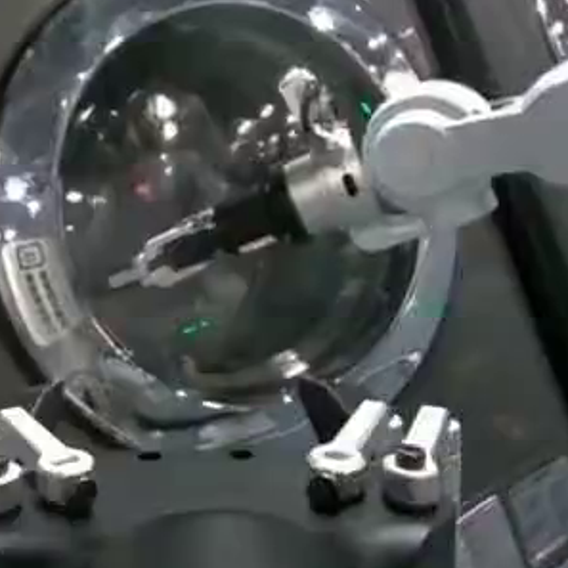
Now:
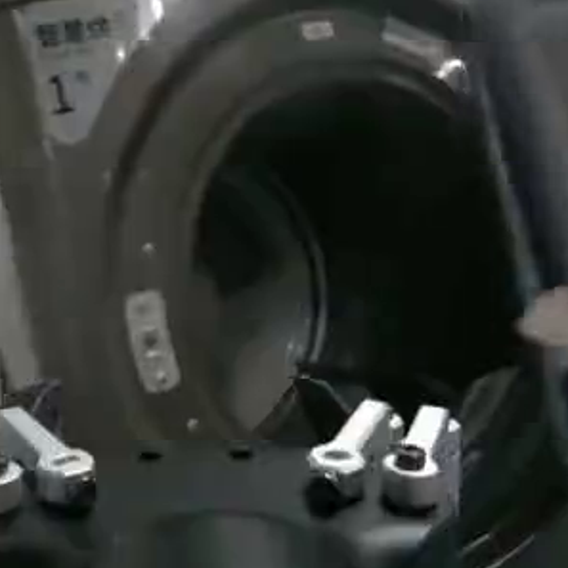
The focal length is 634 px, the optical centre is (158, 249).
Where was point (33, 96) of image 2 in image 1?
out of view
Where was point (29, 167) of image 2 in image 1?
out of view
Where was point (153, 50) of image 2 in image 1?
out of view
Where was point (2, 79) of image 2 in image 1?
out of view
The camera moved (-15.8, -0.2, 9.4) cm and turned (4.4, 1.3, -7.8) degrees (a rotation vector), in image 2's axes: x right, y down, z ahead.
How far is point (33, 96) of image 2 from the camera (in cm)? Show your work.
Match in image 1: out of view, so can't triangulate
Estimated depth ≈ 54.7 cm
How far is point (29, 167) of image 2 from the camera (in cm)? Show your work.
Match in image 1: out of view, so can't triangulate
Estimated depth ≈ 54.7 cm
